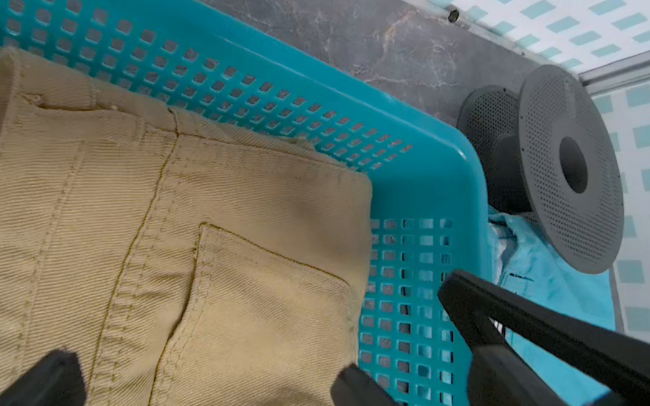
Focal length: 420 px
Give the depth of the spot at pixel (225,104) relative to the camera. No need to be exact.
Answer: About 9 inches.
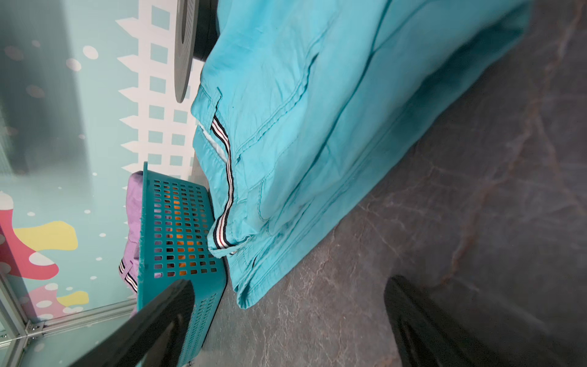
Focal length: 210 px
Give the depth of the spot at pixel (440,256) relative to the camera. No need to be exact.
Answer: About 3 inches.
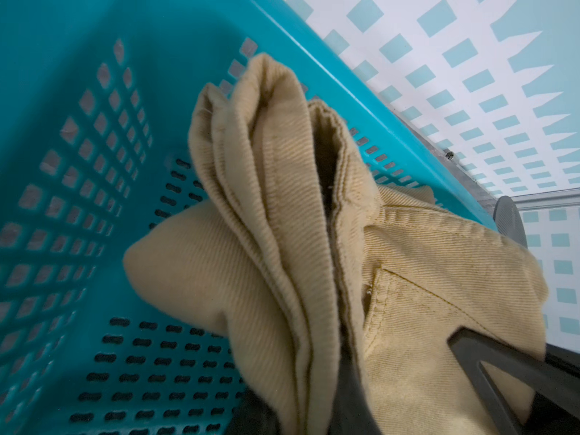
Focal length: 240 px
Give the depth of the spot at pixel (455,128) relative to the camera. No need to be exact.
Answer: About 17 inches.
